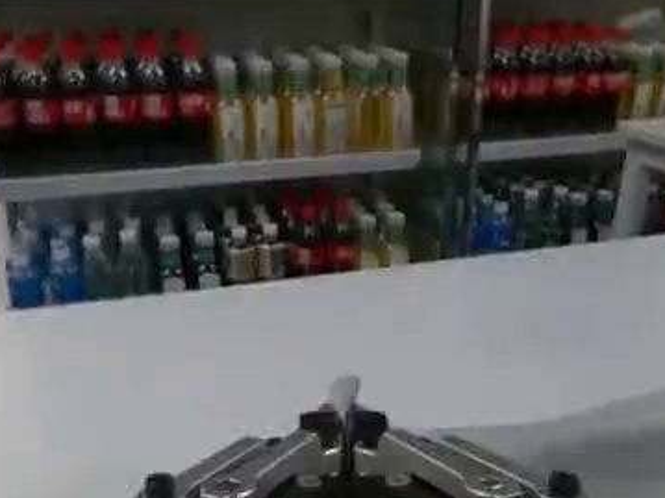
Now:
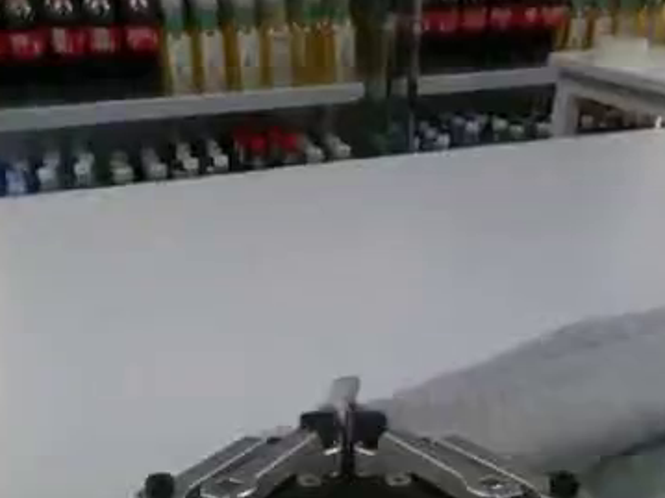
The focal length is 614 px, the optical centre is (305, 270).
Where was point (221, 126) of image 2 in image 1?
[270, 190]
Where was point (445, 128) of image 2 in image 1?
[503, 195]
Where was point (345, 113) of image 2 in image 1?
[400, 179]
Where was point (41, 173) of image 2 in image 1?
[86, 240]
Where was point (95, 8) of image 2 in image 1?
[149, 74]
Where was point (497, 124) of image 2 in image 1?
[557, 191]
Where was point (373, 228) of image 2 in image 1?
[489, 361]
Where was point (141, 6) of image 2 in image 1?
[195, 72]
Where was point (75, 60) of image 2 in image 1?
[126, 127]
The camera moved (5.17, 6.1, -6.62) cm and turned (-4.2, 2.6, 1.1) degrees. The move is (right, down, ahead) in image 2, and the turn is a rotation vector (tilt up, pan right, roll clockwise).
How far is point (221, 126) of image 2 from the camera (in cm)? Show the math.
Same point in image 1: (270, 190)
Lens distortion: small
Without the rotation = (270, 190) rotated by (4.2, -2.6, -1.1) degrees = (239, 144)
Parallax in x = 239 - 221 = 18 px
Pixels from centre = 239 - 305 = -66 px
Depth = (focal length * move right - pixels from centre * move ahead) / parallax = (614 * 5.17 - (-66) * (-6.62)) / 18 = (3174.38 - 436.92) / 18 = 2737.46 / 18 = 152.1 cm
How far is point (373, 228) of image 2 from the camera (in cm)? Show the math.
Same point in image 1: (489, 361)
Lens distortion: small
Without the rotation = (489, 361) rotated by (4.2, -2.6, -1.1) degrees = (459, 311)
Parallax in x = 459 - 373 = 86 px
Pixels from centre = 459 - 305 = 154 px
Depth = (focal length * move right - pixels from centre * move ahead) / parallax = (614 * 5.17 - 154 * (-6.62)) / 86 = (3174.38 - (-1019.48)) / 86 = 4193.86 / 86 = 48.8 cm
